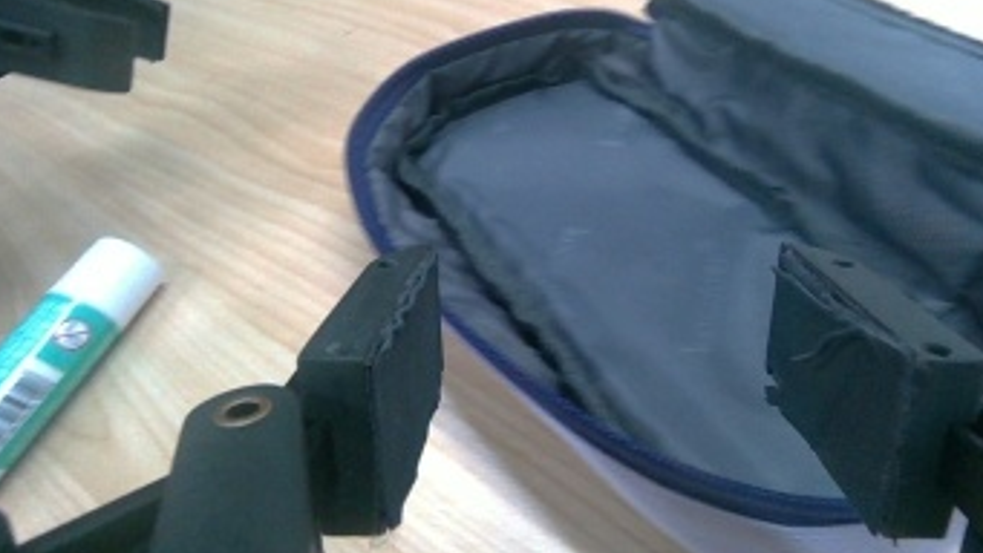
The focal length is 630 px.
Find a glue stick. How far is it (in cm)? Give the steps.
Position in the image: (41, 364)
Opposite edges: (4, 344), (67, 398)
Span in the image = √((67 − 4)² + (398 − 344)²) = 83 px
Physical span ≈ 2.5 cm
Depth = focal length × physical span / span in the image = 630 × 2.5 / 83 = 19.0 cm
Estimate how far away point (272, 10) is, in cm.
38.4
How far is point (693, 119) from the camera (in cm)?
24.0
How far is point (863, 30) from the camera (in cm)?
24.9
